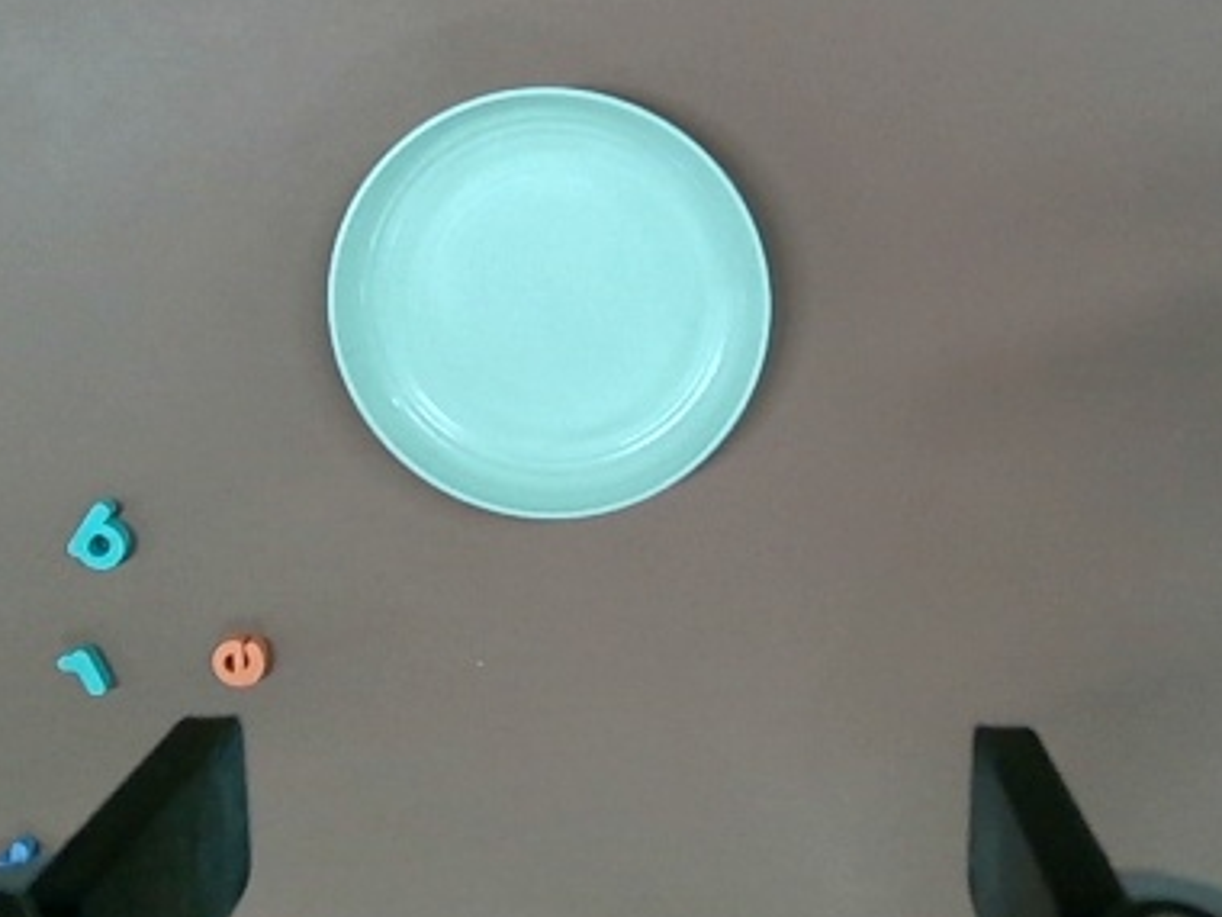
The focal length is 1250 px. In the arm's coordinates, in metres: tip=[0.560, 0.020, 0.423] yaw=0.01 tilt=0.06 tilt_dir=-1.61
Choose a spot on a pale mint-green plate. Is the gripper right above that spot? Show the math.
Pale mint-green plate: at (548, 265)
Spot straight below the gripper: (672, 272)
Gap right in the picture: about -0.057 m
Gap up in the picture: about 0.004 m
Picture right, in the arm's axes = (cos(yaw), sin(yaw)) = (cos(0.01), sin(0.01)) = (1.000, 0.010)
Picture up, in the arm's axes = (-sin(yaw), cos(yaw)) = (-0.010, 1.000)
Move = gap right * picture right + gap up * picture up = -0.057 * (1.000, 0.010) + 0.004 * (-0.010, 1.000) = (-0.057, 0.003) m
New position = tip + move = (0.560, 0.020) + (-0.057, 0.003) = (0.503, 0.023) m
Length of the move = sqrt((-0.057)^2 + 0.003^2) = 0.057 m
Lined up (within 0.02 m)? 0.057 >= 0.02, so no
